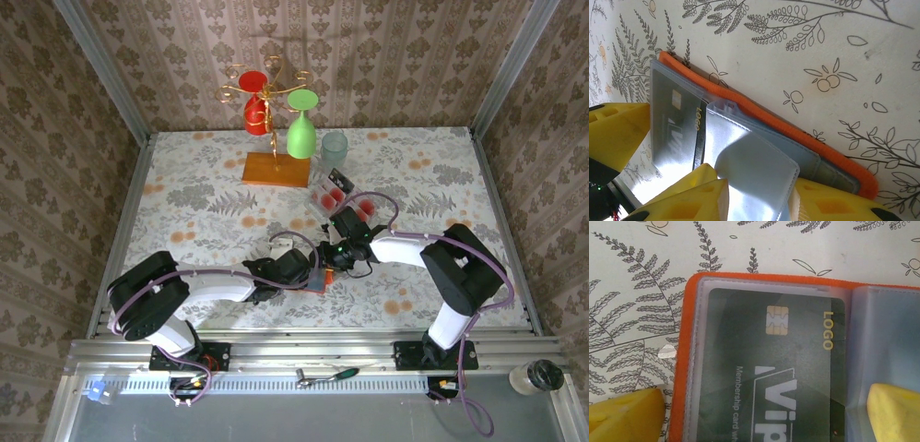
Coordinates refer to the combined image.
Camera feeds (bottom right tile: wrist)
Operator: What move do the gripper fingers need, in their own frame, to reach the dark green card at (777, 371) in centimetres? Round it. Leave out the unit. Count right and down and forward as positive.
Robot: 0, -1, 0
